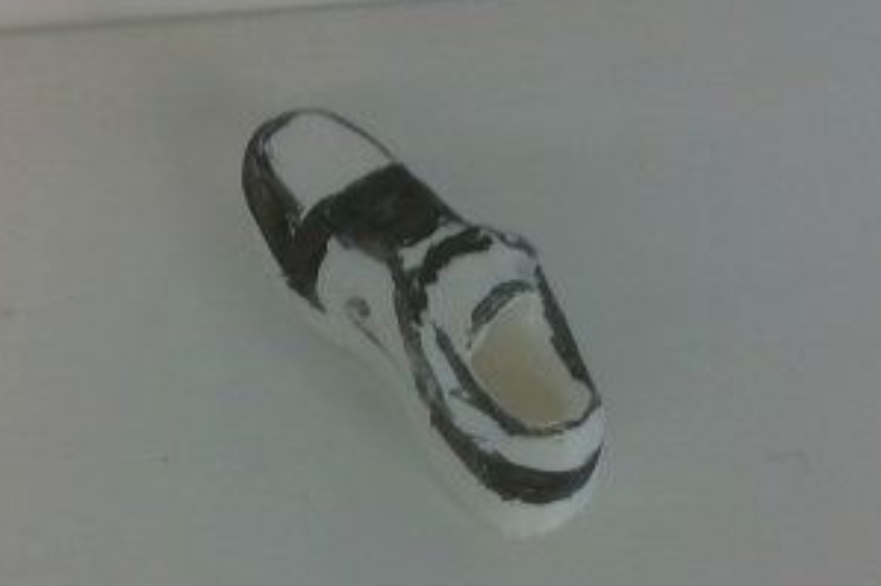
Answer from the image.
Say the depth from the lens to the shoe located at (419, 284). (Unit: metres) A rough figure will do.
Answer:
The shoe located at (419, 284) sits about 0.39 metres away.
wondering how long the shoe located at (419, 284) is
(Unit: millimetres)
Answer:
That's around 160 millimetres.
